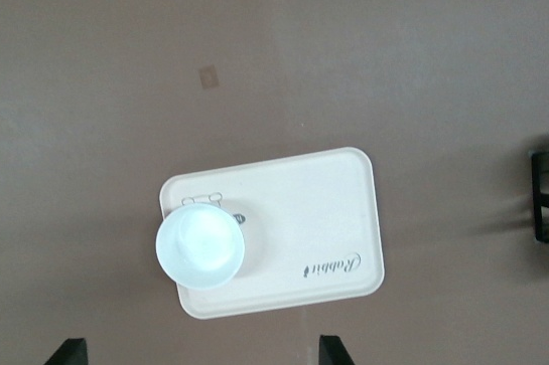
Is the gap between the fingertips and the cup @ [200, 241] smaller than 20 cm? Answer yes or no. no
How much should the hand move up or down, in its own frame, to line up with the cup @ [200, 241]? down 3.8 cm
